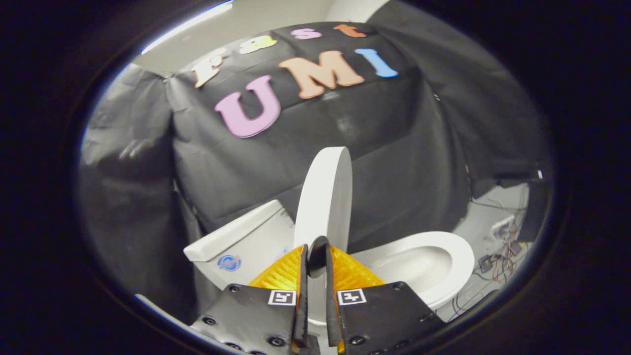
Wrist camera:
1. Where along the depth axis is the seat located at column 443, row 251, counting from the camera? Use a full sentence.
Looking through the camera, the seat located at column 443, row 251 is about 30.1 centimetres away.
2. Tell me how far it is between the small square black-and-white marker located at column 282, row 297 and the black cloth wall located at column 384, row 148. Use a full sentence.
Measured in 3D, the distance from the small square black-and-white marker located at column 282, row 297 to the black cloth wall located at column 384, row 148 is 75.8 centimetres.
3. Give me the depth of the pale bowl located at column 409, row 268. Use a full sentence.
Measured from the camera, the pale bowl located at column 409, row 268 is 36.2 centimetres away.
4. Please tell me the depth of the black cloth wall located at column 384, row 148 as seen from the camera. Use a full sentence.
The range from the camera to the black cloth wall located at column 384, row 148 is 69.6 centimetres.
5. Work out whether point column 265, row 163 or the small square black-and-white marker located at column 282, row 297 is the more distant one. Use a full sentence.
Looking at point column 265, row 163 and the small square black-and-white marker located at column 282, row 297, the one further back is point column 265, row 163.
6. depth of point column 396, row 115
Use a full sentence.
Along the camera's viewing axis, point column 396, row 115 is 67.0 centimetres out.
